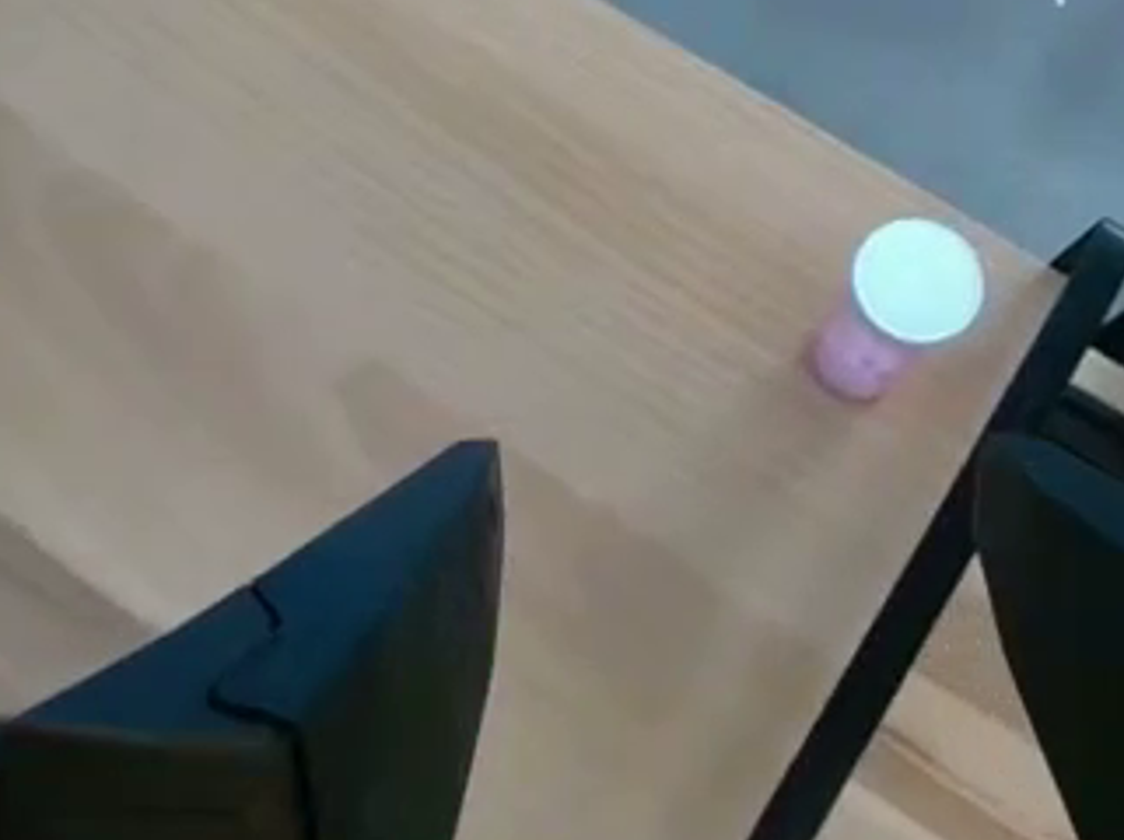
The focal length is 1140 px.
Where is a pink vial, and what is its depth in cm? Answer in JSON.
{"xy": [912, 306], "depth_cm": 22.7}
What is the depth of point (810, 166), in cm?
30.3
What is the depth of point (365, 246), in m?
0.291
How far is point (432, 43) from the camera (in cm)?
31.1
